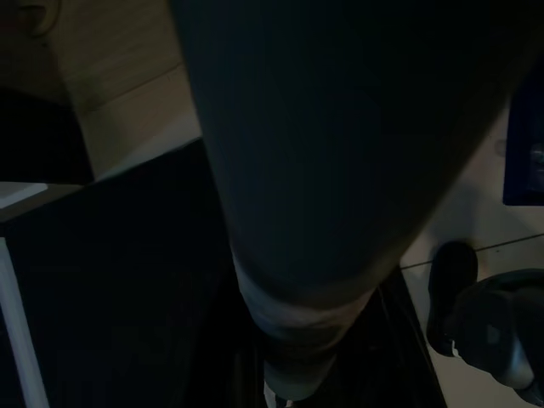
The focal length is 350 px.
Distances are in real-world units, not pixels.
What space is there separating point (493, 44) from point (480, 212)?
0.626 metres

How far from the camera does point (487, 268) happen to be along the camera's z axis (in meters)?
0.575

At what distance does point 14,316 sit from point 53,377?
0.167 meters

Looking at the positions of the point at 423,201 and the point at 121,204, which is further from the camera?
the point at 121,204

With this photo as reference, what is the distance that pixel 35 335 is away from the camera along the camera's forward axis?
2.586ft

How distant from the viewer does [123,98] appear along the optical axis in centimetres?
71.3

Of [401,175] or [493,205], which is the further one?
[493,205]

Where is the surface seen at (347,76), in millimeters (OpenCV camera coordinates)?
(8, -14, 40)

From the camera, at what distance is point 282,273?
6.1cm

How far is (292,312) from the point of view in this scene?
6.5 cm

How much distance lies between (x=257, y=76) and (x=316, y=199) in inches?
0.72

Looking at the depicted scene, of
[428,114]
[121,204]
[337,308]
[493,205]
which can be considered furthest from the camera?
[121,204]

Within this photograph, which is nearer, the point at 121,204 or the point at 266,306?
the point at 266,306

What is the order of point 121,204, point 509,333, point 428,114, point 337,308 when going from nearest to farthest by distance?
point 428,114, point 337,308, point 509,333, point 121,204

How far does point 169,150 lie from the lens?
0.687 meters

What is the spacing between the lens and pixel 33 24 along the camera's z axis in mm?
728

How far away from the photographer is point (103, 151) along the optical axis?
72.7 cm

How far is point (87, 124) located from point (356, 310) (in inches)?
31.84

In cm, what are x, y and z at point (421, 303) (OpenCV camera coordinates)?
(25.9, 17.9, 60.9)

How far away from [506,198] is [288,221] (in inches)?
24.91

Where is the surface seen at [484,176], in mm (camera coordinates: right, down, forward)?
(349, -43, 572)

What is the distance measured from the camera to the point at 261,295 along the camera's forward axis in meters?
0.065

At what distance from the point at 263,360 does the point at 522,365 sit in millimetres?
294
